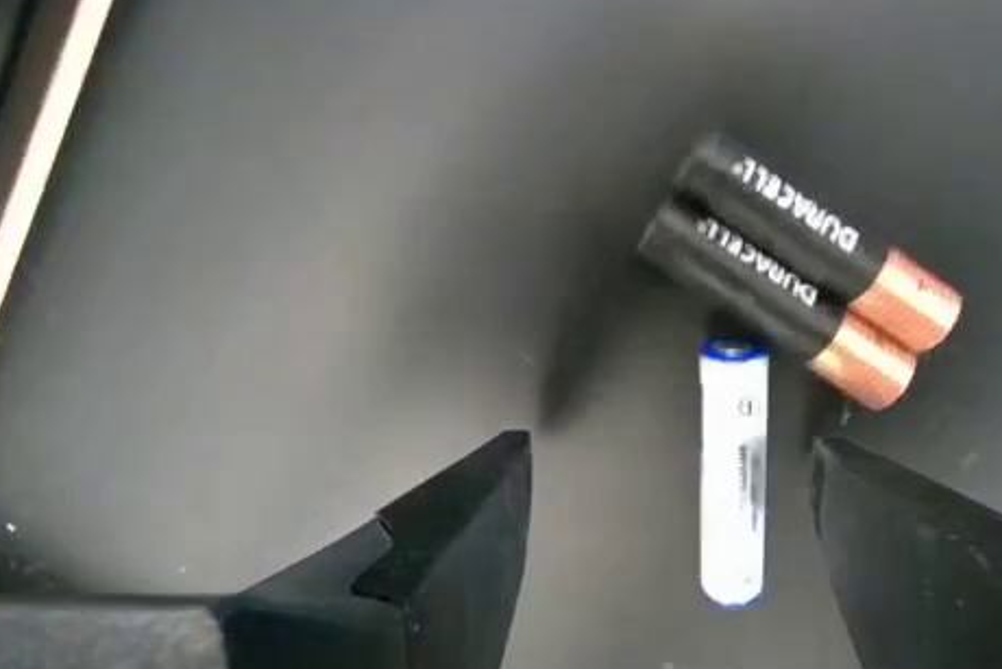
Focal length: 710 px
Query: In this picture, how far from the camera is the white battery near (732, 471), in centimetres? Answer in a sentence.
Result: In this image, the depth of the white battery near (732, 471) is roughly 10.6 centimetres.
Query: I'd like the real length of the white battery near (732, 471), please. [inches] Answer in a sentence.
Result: Measured end to end, the white battery near (732, 471) is approximately 1.6 inches.
